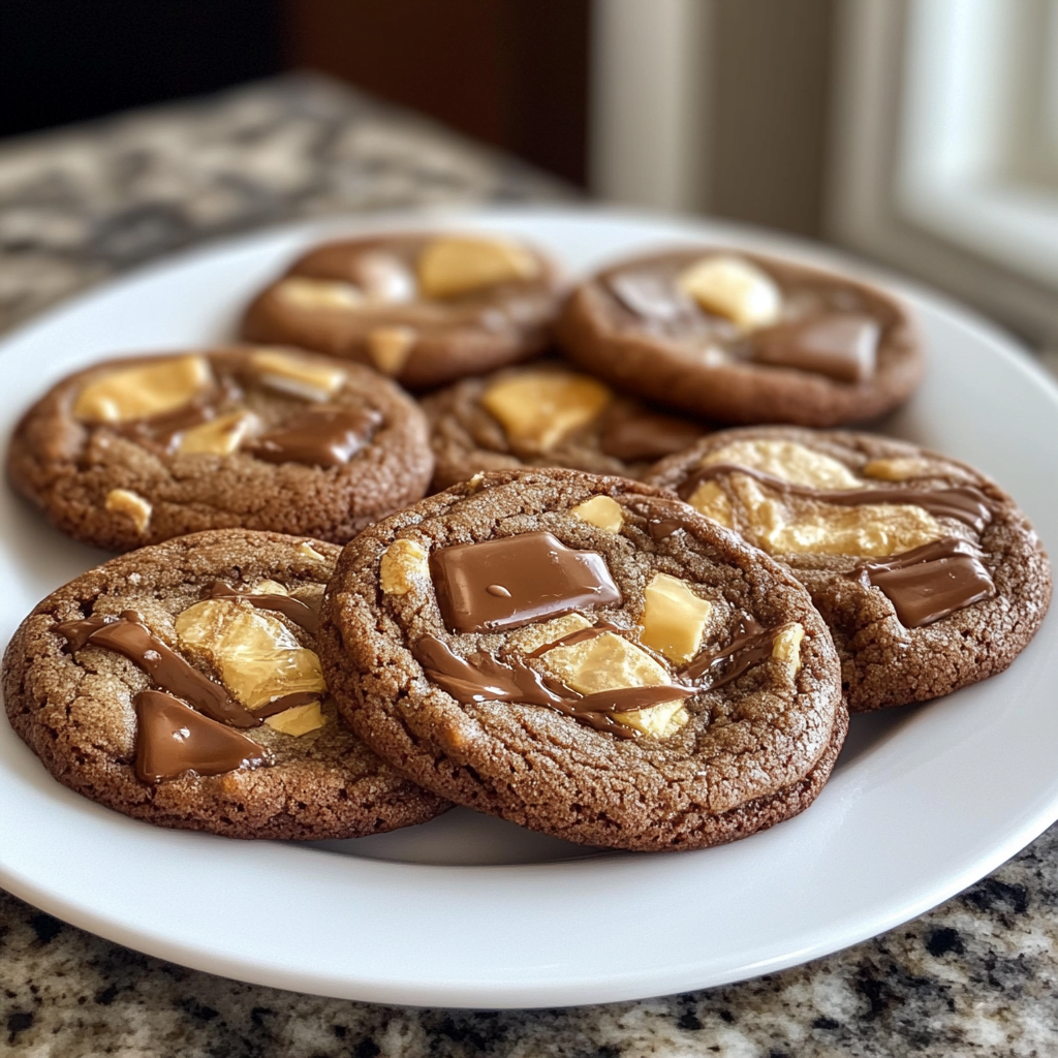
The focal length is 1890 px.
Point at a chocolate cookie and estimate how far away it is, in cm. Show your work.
Location: (586, 660)
Opposite edges: (328, 588), (844, 733)
Size in pixels = sqrt((844 - 328)^2 + (733 - 588)^2) = 536 px
Real size ≈ 8.2 cm
Distance = focal length * real size / size in pixels = 1890 * 8.2 / 536 = 28.9 cm
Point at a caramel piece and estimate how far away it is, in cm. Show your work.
Location: (143, 391)
Opposite edges: (73, 409), (211, 371)
Size in pixels = sqrt((211 - 73)^2 + (409 - 371)^2) = 143 px
Real size ≈ 2.8 cm
Distance = focal length * real size / size in pixels = 1890 * 2.8 / 143 = 37.0 cm
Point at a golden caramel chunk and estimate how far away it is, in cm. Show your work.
Location: (853, 531)
Opposite edges: (760, 537), (938, 525)
Size in pixels = sqrt((938 - 760)^2 + (537 - 525)^2) = 178 px
Real size ≈ 3.1 cm
Distance = focal length * real size / size in pixels = 1890 * 3.1 / 178 = 32.9 cm
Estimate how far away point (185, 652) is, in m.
0.297
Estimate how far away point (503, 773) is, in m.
0.277
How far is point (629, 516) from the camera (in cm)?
31.3
